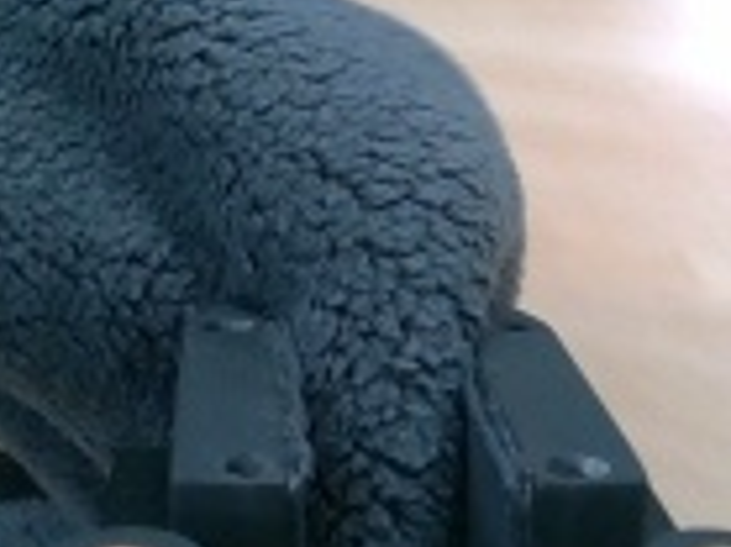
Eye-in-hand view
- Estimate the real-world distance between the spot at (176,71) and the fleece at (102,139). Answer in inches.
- 0.4 in
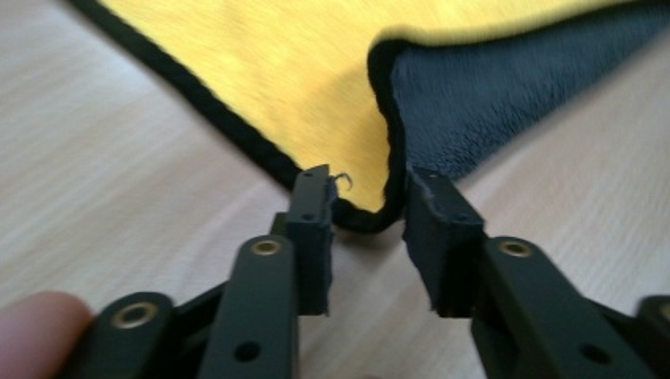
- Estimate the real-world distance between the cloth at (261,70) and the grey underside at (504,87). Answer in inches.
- 4.5 in
